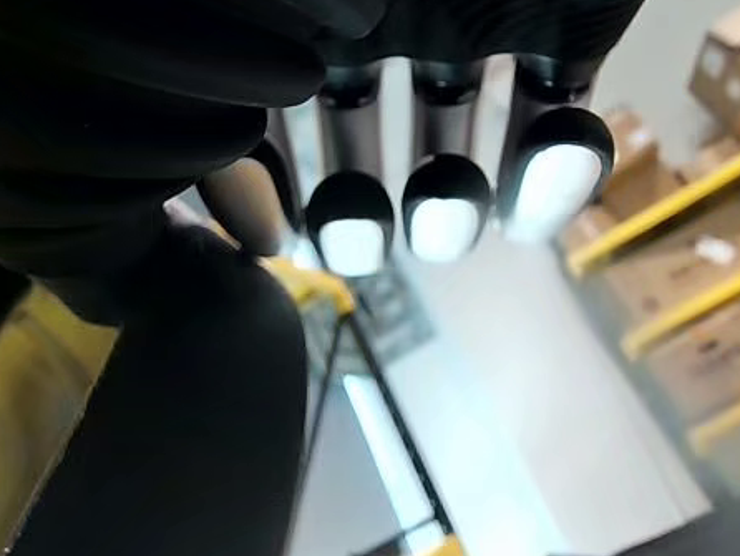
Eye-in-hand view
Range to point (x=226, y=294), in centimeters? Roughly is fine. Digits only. 10
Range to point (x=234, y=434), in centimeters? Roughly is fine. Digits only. 9
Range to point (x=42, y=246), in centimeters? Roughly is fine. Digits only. 8
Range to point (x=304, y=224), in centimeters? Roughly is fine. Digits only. 12
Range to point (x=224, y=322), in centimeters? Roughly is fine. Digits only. 10
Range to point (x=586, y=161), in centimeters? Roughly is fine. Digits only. 10
